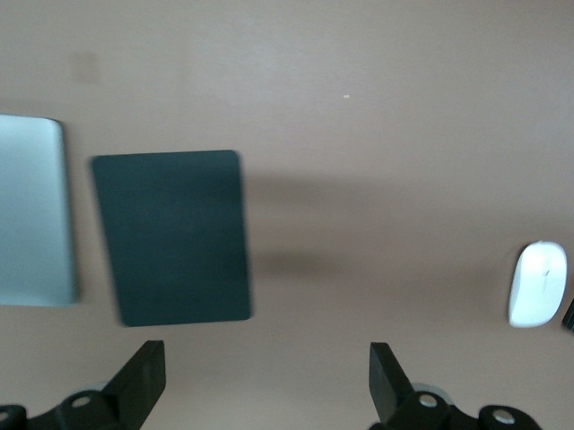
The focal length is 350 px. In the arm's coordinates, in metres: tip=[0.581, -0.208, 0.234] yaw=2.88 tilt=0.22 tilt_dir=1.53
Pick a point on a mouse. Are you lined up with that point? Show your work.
Mouse: at (539, 281)
Where the gripper would land: (270, 211)
Gap right in the image: about 0.319 m
Gap up in the image: about -0.089 m
Image right, in the arm's axes = (cos(yaw), sin(yaw)) = (cos(2.88), sin(2.88)) = (-0.966, 0.259)
Image up, in the arm's axes = (-sin(yaw), cos(yaw)) = (-0.259, -0.966)
Move = gap right * image right + gap up * image up = 0.319 * (-0.966, 0.259) + (-0.089) * (-0.259, -0.966) = (-0.285, 0.169) m
Target = tip + move = (0.581, -0.208) + (-0.285, 0.169) = (0.296, -0.039) m
Length of the move = sqrt((-0.285)^2 + 0.169^2) = 0.331 m
Lined up (within 0.02 m)? 0.331 >= 0.02, so no
